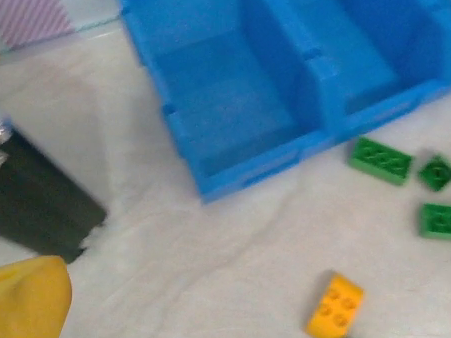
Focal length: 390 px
Measured in real life, the longer item of the green brick near 377,159 and the blue bin near 283,47 is the blue bin.
Which way the green brick near 377,159 moves to reach the blue bin near 283,47, left or right in the image: left.
To reach the horizontal middle of the picture, the yellow brick near 332,319 must slide left.
Vertical direction of the green brick near 377,159 from the yellow brick near 332,319 in the frame: up
Toward the yellow brick near 332,319, the blue bin near 283,47 must move in the image in this vertical direction: down.
